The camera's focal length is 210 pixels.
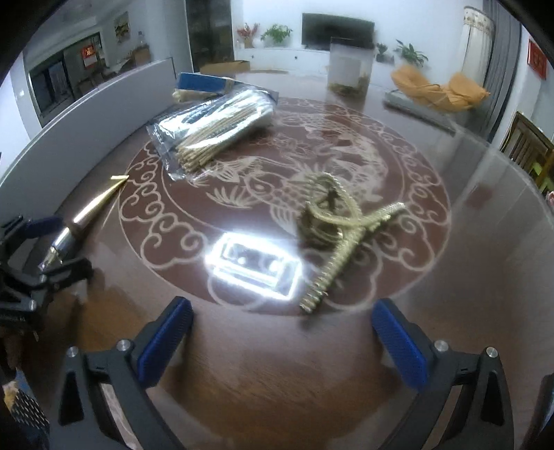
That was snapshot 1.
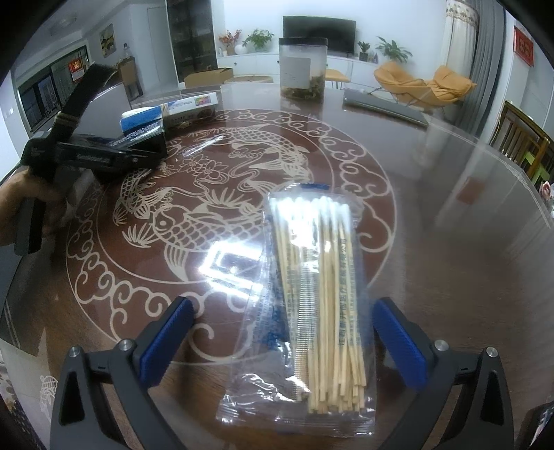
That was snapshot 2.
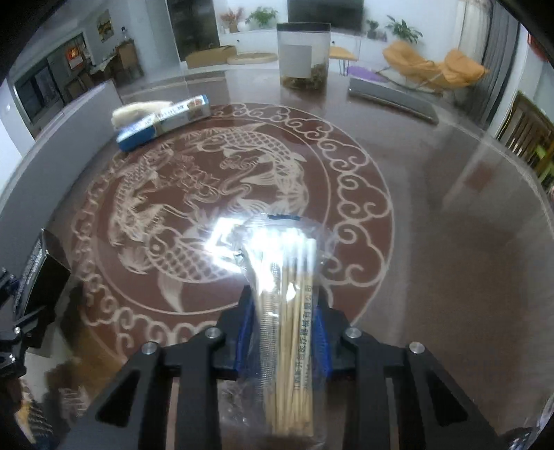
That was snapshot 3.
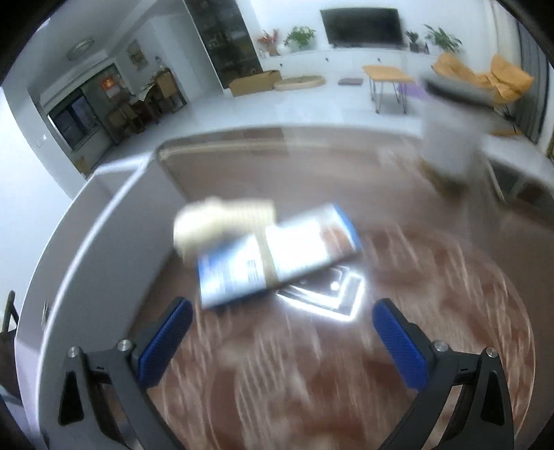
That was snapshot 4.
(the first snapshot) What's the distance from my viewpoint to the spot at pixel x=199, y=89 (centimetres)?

The depth is 21.2 cm.

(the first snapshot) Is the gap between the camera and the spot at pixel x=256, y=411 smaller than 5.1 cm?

No

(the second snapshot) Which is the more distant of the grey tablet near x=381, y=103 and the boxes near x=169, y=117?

The grey tablet is farther.

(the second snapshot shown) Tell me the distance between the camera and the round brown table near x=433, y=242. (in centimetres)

Roughly 13.8 cm from the viewpoint.

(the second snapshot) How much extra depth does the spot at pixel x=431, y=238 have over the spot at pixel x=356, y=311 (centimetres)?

It's 4.5 cm deeper.

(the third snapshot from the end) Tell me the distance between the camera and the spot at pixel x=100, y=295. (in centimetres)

The spot at pixel x=100, y=295 sits about 11.7 cm away.

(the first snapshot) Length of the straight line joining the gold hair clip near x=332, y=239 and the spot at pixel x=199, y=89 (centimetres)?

Close to 23.2 cm.

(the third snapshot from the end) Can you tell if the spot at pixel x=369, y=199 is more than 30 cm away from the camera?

No

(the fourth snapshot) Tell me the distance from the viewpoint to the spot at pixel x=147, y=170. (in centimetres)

About 20.2 cm from the camera.

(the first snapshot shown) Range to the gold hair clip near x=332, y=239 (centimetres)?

Roughly 13.6 cm from the viewpoint.

